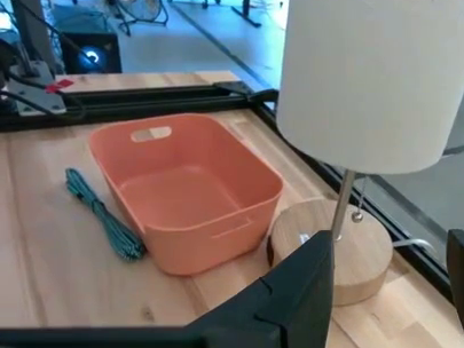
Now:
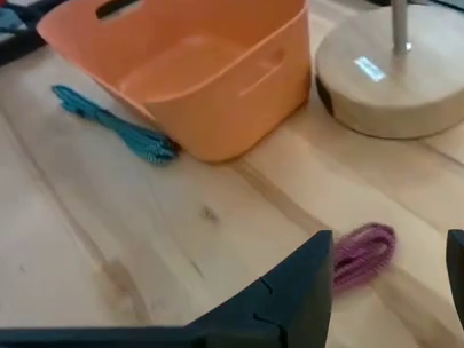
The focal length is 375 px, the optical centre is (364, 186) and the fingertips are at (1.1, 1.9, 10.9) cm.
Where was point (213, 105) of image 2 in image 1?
[192, 241]
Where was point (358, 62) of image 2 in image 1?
[301, 236]
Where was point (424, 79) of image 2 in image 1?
[340, 266]
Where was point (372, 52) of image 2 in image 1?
[314, 232]
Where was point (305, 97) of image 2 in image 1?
[256, 246]
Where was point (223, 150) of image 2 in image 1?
[181, 268]
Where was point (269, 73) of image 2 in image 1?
[239, 228]
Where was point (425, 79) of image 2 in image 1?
[341, 266]
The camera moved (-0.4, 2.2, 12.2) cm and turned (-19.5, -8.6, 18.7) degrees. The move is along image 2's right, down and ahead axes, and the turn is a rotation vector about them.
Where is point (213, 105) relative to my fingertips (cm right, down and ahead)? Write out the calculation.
In image 1: (192, 241)
Lens distortion: small
Corrected for the turn = (192, 241) rotated by (19.5, 8.6, -18.7) degrees = (262, 155)
Shift in y = 155 - 105 = 50 px
Pixels from centre = 155 - 186 = -31 px
Depth = (focal length * move down - pixels from centre * move ahead) / shift = (375 * 2.2 - (-31) * 12.2) / 50 = (825 - (-378.2)) / 50 = 1203.2 / 50 = 24.1 cm
Right of the camera = (x - centre x) * depth / focal length = (213 - 364) * 24.1 / 375 = -9.7 cm
Down from the camera = (y - centre y) * depth / focal length = (105 - 186) * 24.1 / 375 = -5.2 cm
Offset = (right, down, depth) - fingertips = (-9.7, -5.2, 24.1) - (1.1, 1.9, 10.9) = (-10.8, -7.1, 13.2) cm
Would the fingertips close on that exact spot? no
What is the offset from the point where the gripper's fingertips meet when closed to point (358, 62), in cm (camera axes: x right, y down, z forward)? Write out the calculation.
In image 1: (301, 236)
Lens distortion: small
Corrected for the turn = (301, 236) rotated by (19.5, 8.6, -18.7) degrees = (356, 118)
Shift in y = 118 - 62 = 56 px
Pixels from centre = 118 - 186 = -68 px
Depth = (focal length * move down - pixels from centre * move ahead) / shift = (375 * 2.2 - (-68) * 12.2) / 56 = (825 - (-829.6)) / 56 = 1654.6 / 56 = 29.5 cm
Right of the camera = (x - centre x) * depth / focal length = (358 - 364) * 29.5 / 375 = -0.5 cm
Down from the camera = (y - centre y) * depth / focal length = (62 - 186) * 29.5 / 375 = -9.8 cm
Offset = (right, down, depth) - fingertips = (-0.5, -9.8, 29.5) - (1.1, 1.9, 10.9) = (-1.6, -11.7, 18.6) cm
Would the fingertips close on that exact spot? no
